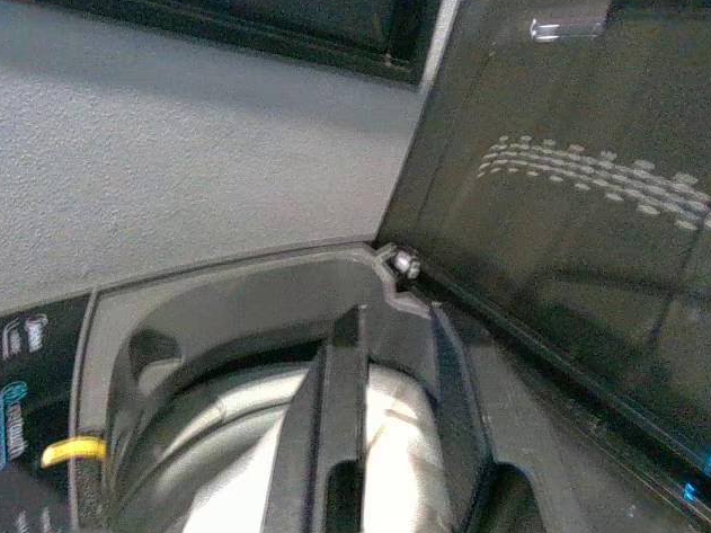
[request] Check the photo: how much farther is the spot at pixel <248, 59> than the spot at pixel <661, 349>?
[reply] approx. 8.8 in
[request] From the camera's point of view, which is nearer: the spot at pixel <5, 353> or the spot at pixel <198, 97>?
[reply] the spot at pixel <5, 353>
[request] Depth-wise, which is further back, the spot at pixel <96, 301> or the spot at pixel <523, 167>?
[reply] the spot at pixel <523, 167>
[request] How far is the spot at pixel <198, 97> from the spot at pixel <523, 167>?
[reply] approx. 14.8 in
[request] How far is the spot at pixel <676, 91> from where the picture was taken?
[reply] approx. 12.2 in
